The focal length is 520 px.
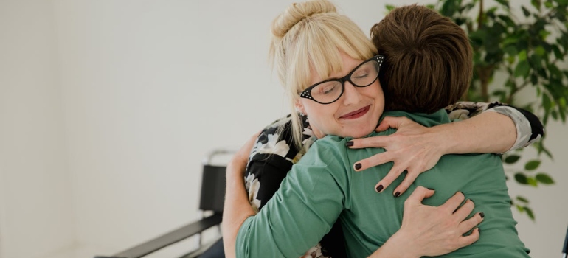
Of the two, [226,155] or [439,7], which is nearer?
[439,7]

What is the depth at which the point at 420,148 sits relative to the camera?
1.18 metres

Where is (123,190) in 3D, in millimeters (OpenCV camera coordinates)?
(-1102, 423, 3586)

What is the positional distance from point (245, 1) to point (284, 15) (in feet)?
5.71

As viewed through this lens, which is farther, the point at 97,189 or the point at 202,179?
the point at 97,189

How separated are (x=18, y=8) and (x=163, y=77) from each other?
3.29 ft

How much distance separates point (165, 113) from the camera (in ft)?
10.8

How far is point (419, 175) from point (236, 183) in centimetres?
50

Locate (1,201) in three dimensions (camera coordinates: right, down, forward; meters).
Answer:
(-1.74, 0.45, 3.21)

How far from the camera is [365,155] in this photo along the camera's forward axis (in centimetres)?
117

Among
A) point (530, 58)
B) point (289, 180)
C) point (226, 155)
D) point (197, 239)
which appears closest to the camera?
point (289, 180)

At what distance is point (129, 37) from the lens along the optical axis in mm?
3307

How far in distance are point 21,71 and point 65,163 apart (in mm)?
740

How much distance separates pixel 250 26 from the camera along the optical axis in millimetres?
2936

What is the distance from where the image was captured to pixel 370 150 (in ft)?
3.89

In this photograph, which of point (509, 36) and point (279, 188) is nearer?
point (279, 188)

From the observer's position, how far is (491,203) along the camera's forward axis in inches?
47.4

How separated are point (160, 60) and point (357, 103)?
2.27 meters

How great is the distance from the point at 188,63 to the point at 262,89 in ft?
1.72

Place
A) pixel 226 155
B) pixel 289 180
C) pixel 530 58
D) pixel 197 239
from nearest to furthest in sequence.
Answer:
pixel 289 180
pixel 530 58
pixel 197 239
pixel 226 155

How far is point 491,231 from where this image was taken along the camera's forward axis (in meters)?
1.15

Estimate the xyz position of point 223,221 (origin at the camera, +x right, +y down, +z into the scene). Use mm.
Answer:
(-153, 236, 1328)

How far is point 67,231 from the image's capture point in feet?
12.3
